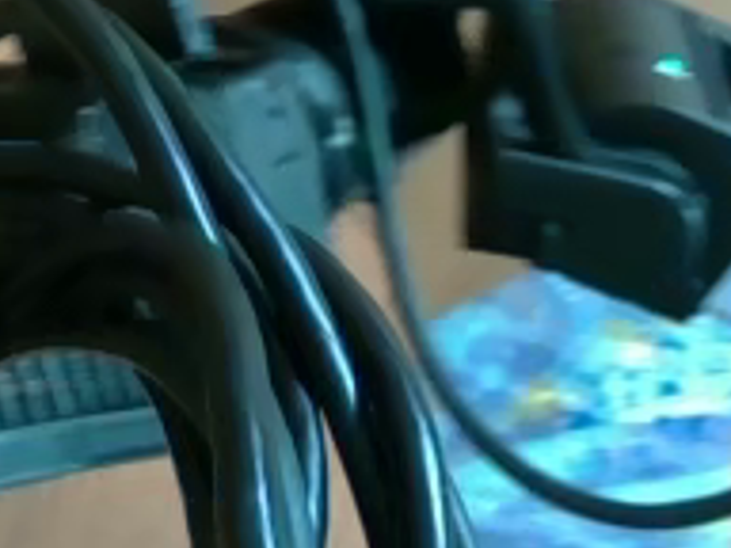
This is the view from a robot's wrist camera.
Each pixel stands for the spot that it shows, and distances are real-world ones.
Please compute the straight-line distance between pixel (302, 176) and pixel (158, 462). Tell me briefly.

44.8 cm

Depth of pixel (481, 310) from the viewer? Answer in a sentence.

That's 110.9 cm.

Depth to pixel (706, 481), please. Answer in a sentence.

Pixel (706, 481) sits about 114.7 cm away.

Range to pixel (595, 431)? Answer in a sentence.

Pixel (595, 431) sits about 114.9 cm away.

